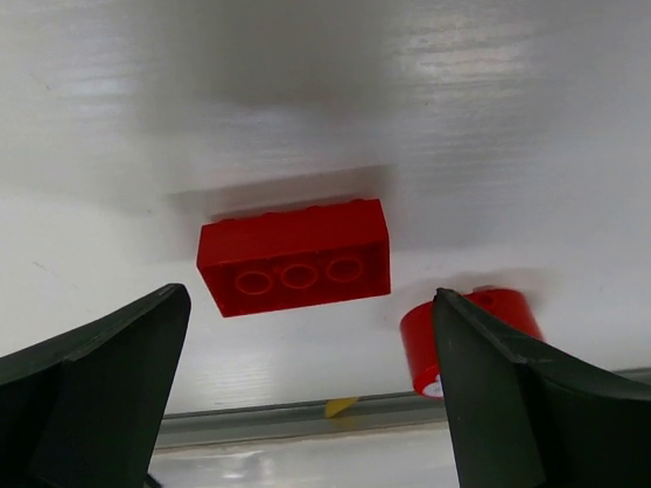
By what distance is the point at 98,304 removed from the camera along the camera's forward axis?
0.644ft

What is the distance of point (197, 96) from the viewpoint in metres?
0.131

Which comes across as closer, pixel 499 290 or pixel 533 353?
pixel 533 353

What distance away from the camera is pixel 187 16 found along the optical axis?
11.5 centimetres

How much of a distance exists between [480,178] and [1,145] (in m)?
0.155

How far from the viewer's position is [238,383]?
0.849 feet

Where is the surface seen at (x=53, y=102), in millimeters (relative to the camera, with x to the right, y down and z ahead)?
(-77, -40, 128)

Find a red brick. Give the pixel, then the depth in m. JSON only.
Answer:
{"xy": [296, 257], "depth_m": 0.155}

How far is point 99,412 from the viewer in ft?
0.302

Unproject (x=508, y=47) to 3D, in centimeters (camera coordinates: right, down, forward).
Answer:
(5.1, -5.5, 12.8)

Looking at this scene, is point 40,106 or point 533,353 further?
point 40,106

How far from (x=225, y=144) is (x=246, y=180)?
0.051ft

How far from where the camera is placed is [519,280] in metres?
0.209

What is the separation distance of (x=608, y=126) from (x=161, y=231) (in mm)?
159

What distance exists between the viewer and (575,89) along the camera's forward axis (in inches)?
5.48

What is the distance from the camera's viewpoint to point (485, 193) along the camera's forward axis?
0.550ft

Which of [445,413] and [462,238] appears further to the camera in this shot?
[445,413]
